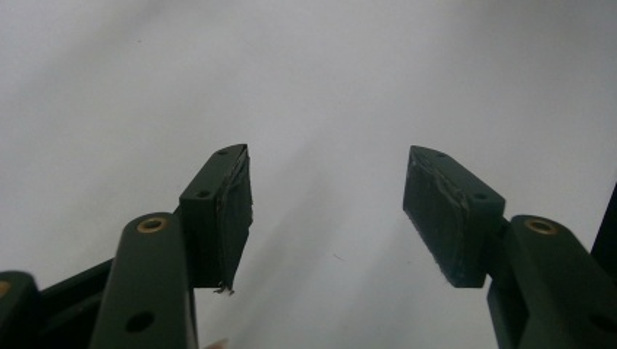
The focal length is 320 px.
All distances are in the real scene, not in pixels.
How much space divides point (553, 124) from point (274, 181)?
17.7cm

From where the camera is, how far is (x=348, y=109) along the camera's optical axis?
185mm

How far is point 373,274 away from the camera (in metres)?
0.15

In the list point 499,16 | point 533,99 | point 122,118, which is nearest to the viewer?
point 122,118

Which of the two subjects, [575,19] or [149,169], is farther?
[575,19]

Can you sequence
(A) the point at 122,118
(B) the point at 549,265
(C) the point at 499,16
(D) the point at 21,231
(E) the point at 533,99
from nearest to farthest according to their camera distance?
(B) the point at 549,265 < (D) the point at 21,231 < (A) the point at 122,118 < (E) the point at 533,99 < (C) the point at 499,16

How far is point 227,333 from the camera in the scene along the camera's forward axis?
139mm

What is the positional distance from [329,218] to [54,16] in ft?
0.67

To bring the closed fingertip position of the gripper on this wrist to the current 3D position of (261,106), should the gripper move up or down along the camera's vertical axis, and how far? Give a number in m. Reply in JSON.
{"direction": "up", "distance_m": 0.034}

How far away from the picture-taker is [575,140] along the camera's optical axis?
193 millimetres

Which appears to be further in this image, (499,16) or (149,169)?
(499,16)

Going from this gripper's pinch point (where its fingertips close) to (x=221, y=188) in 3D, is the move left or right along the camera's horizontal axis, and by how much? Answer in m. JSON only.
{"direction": "left", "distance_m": 0.026}

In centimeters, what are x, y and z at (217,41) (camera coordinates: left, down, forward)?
(5.6, -8.2, 19.4)

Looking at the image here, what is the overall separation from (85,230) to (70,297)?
0.10 m

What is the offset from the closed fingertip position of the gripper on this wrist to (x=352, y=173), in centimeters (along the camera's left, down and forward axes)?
(-1.9, 0.4, 6.4)

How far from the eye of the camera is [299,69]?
0.19m

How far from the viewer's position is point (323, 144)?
176 mm

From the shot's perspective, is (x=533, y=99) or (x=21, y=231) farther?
(x=533, y=99)

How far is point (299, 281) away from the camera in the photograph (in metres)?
0.15

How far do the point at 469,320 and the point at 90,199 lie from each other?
193 mm

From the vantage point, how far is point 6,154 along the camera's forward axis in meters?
0.16

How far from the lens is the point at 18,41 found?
182mm

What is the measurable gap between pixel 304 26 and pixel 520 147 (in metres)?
0.15

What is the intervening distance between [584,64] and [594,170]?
8.1cm

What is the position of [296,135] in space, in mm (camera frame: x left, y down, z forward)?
(7, -22, 176)

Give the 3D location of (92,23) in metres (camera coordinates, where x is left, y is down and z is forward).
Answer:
(0.132, -0.092, 0.191)

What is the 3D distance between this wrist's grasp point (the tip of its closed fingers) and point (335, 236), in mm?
63
